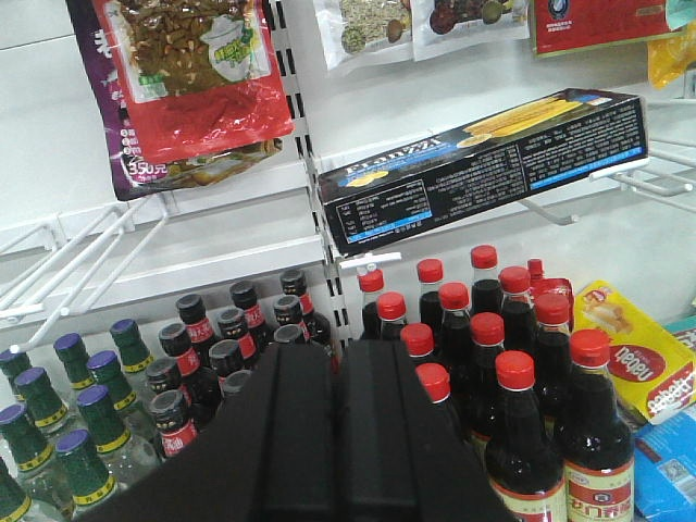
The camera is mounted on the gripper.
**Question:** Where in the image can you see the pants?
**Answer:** The camera can't see the pants from here.

